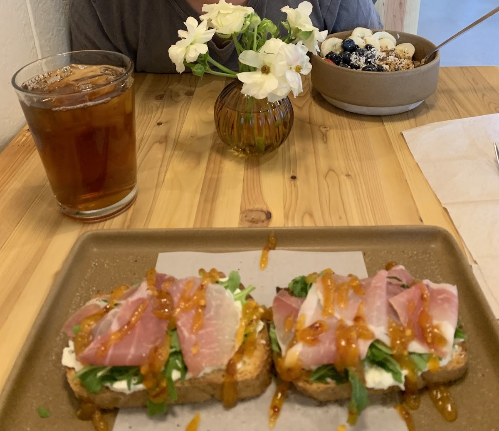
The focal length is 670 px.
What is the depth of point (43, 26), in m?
0.772
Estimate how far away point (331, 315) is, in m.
0.450
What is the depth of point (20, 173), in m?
0.641
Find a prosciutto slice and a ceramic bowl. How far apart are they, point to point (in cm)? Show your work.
Prosciutto slice: at (212, 327), depth ≈ 45.0 cm
Ceramic bowl: at (379, 82), depth ≈ 67.7 cm
Gap in the image plane ≈ 26.2 cm
Depth gap = 67.7 − 45.0 = 22.7 cm
Straight-line distance = √(gap in the image plane² + depth gap²) = √(26.2² + 22.7²) = 34.7 cm
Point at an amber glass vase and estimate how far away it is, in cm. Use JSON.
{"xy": [251, 121], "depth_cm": 62.4}
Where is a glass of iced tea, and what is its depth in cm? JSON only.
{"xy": [84, 129], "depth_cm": 52.9}
